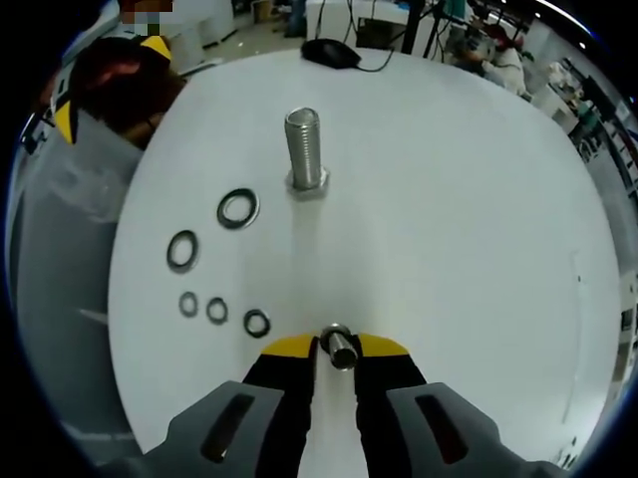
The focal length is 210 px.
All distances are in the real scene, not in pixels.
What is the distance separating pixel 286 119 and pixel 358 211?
0.083 metres

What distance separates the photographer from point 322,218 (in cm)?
15.1

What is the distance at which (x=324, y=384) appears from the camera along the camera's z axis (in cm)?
11.3

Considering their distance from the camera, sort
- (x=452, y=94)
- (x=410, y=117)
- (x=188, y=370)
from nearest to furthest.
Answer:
(x=188, y=370) → (x=410, y=117) → (x=452, y=94)

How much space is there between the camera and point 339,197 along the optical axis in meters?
0.157

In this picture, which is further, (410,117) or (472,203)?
(410,117)

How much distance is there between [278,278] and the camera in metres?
0.136

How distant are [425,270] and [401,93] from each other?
0.232 meters

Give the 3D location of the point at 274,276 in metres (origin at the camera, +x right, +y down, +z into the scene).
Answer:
(-0.035, 0.022, 0.136)

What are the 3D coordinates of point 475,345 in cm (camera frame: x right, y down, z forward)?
(11.3, 7.8, 11.8)

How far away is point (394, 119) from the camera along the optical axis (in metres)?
0.192

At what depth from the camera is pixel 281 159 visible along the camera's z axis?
0.169 meters

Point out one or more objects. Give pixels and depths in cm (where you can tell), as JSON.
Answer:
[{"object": "large steel bolt", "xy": [306, 149], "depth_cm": 11.3}, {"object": "small bolt", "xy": [339, 349]}]

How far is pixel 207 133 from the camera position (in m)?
0.186

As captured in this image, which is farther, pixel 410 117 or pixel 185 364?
pixel 410 117

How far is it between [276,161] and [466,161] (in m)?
0.190

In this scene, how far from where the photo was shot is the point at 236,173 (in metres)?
0.165

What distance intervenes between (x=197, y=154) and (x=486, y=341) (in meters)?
0.316
